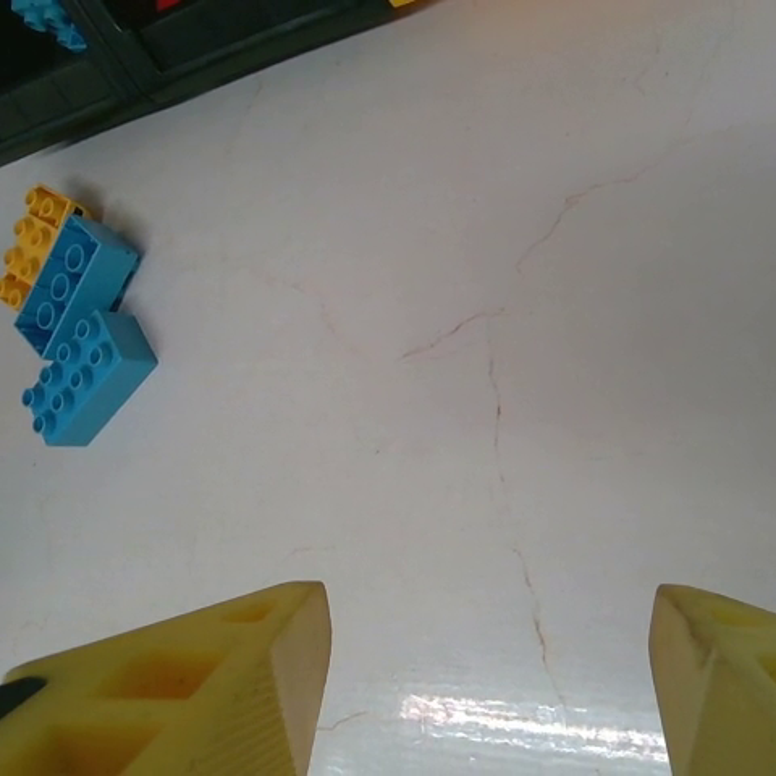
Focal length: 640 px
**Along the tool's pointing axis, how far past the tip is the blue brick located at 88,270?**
Approx. 214 mm.

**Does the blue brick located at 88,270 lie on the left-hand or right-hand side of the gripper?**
Confirmed: left.

